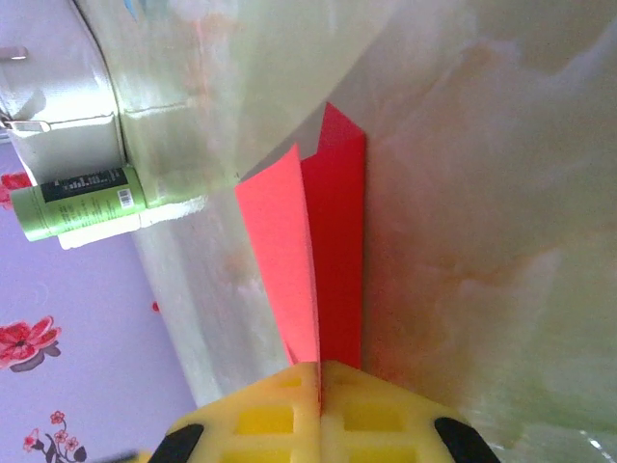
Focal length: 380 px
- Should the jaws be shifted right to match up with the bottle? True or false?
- false
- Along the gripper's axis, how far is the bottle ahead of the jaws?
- 9.9 in in the pointing direction.
